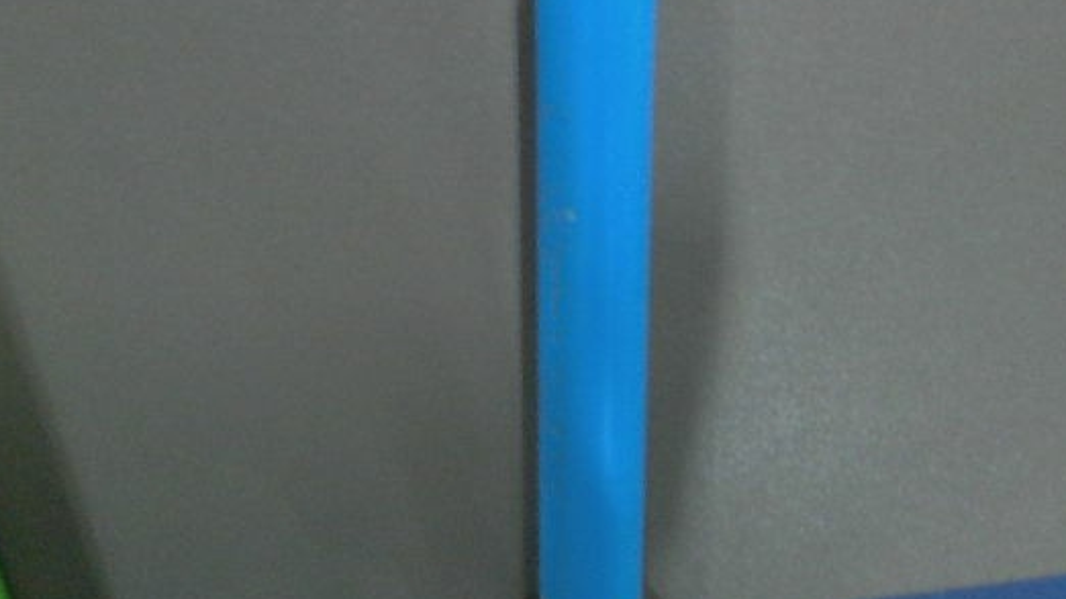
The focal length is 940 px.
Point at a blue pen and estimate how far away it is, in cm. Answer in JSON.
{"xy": [595, 7], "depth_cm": 11.5}
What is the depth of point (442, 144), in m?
0.13
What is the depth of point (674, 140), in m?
0.14
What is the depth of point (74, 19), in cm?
12.7
